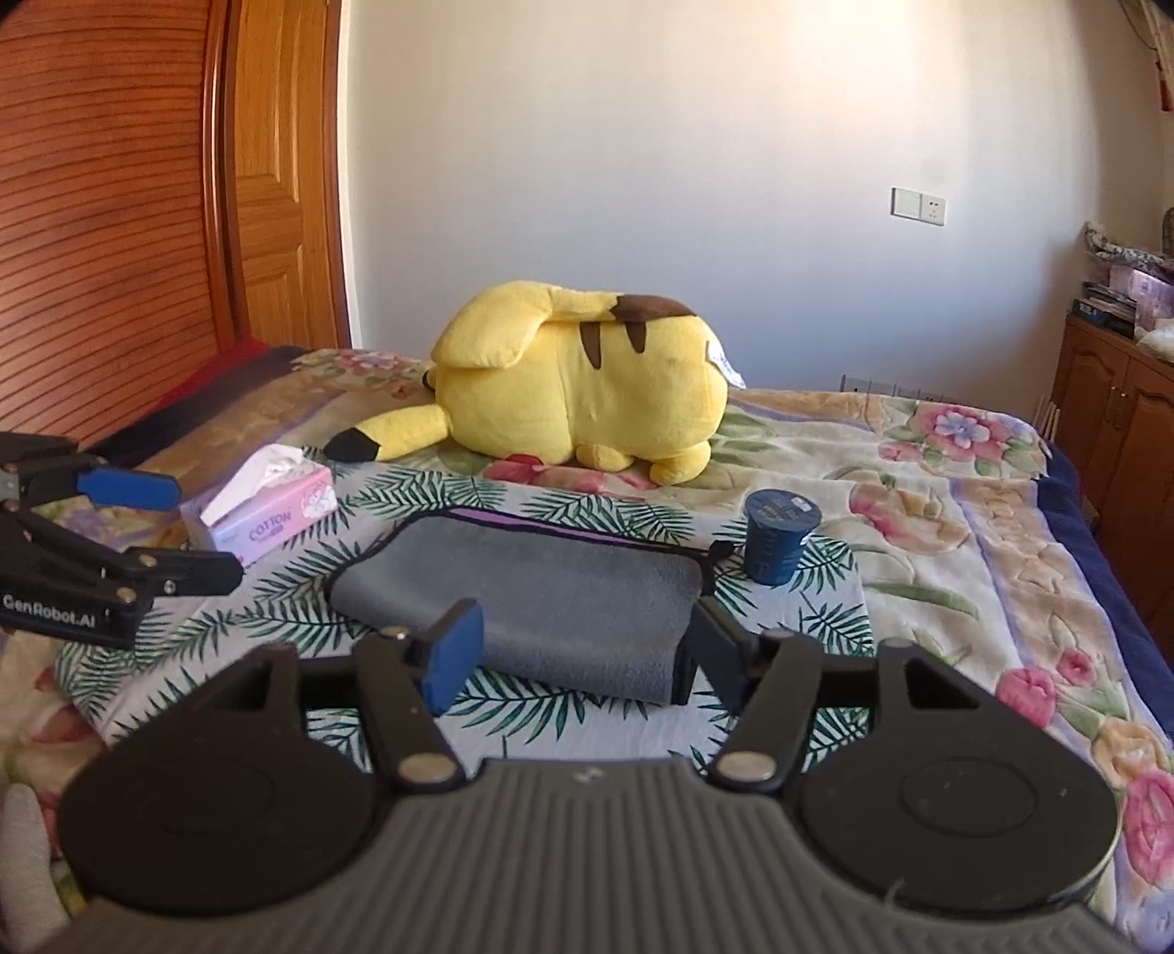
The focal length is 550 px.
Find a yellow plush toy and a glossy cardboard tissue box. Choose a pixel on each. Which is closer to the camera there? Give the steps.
Yellow plush toy: at (548, 372), depth ≈ 65.6 cm
Glossy cardboard tissue box: at (299, 498), depth ≈ 49.4 cm
Compare the depths: 49.4 < 65.6
Answer: glossy cardboard tissue box
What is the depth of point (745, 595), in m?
0.45
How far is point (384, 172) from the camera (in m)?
1.60
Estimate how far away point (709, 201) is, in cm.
139.7
